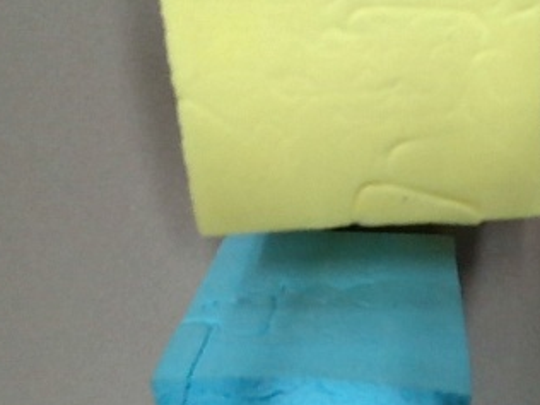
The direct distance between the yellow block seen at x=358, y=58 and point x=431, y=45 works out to 0.5 inches.
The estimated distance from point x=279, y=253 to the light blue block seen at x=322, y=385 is 2.0 inches.
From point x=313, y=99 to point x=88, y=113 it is 3.5 inches.
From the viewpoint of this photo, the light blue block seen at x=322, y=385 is 4.7 inches away.
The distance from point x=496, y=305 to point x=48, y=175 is 5.0 inches.
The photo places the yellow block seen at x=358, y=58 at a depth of 4.3 inches.
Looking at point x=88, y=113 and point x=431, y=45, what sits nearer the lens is point x=431, y=45.
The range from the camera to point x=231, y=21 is 4.3 inches.
